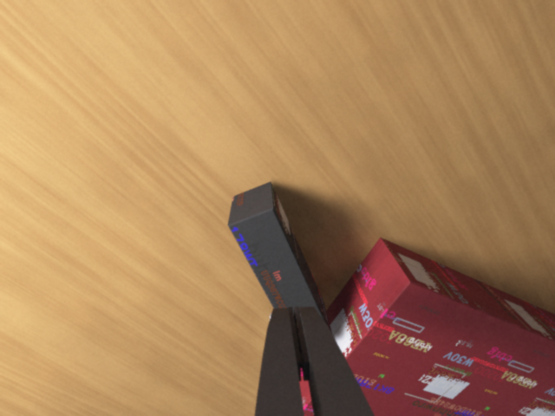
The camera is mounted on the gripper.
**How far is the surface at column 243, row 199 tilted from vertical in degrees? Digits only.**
0

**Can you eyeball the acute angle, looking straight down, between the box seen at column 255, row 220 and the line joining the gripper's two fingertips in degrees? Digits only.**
69

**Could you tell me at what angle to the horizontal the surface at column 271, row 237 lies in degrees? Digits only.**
0

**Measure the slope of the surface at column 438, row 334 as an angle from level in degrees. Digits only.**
0

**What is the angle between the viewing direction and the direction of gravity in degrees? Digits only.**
26

